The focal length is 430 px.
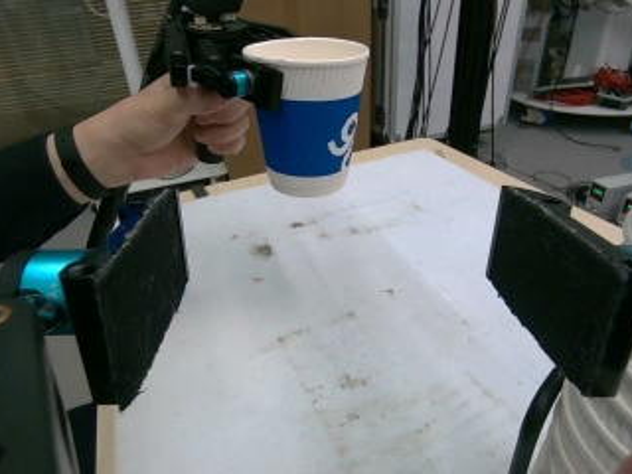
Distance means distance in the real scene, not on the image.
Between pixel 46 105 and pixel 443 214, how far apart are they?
2.331 metres

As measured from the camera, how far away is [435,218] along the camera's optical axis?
53.6cm

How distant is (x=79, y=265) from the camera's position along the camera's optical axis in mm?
76

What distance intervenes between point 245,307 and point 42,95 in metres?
2.311

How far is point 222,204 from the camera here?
606 mm

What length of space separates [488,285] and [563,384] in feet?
0.865

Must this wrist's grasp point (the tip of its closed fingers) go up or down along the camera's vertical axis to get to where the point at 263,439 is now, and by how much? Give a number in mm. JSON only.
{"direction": "down", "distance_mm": 132}

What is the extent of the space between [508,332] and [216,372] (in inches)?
9.71

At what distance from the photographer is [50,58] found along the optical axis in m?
2.068

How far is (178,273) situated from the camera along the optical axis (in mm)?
106

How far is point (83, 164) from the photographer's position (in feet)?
1.090

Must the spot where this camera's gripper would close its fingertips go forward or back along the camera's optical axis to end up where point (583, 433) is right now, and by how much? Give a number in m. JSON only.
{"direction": "forward", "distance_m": 0.035}

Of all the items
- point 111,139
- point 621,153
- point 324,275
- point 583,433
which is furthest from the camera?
point 621,153

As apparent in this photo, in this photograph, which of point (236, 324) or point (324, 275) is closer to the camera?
point (236, 324)

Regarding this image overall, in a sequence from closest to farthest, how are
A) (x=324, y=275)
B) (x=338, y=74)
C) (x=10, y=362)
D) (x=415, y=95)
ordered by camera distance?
(x=10, y=362) < (x=338, y=74) < (x=324, y=275) < (x=415, y=95)

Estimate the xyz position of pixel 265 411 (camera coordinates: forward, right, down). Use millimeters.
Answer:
(314, -37, 129)

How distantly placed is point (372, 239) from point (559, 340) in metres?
0.419

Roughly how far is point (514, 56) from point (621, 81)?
1038 millimetres

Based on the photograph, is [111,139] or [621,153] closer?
[111,139]

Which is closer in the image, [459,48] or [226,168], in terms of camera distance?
[459,48]

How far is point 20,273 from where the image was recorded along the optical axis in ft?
0.269

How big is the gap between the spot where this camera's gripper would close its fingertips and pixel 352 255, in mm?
369

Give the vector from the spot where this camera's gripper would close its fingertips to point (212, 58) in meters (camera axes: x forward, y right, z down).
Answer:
(0.144, -0.068, -0.116)

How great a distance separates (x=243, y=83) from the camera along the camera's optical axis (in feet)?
0.814

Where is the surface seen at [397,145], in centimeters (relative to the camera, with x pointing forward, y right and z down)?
(76.9, 14.6, -16.4)

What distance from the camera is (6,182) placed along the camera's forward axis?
0.322 m

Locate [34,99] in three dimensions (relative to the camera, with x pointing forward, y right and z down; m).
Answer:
(2.128, -1.436, -0.701)
